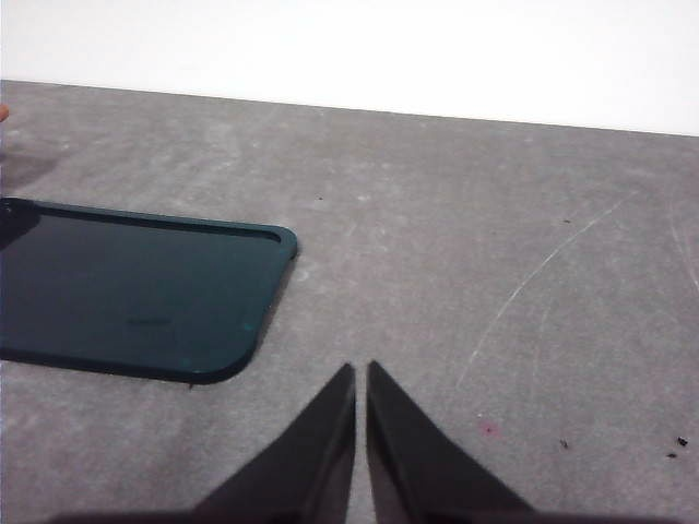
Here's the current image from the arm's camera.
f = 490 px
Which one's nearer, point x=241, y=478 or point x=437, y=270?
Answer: point x=241, y=478
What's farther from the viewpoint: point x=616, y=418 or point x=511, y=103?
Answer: point x=511, y=103
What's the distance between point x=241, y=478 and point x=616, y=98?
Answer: ~722 millimeters
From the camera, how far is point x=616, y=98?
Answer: ~651 millimeters
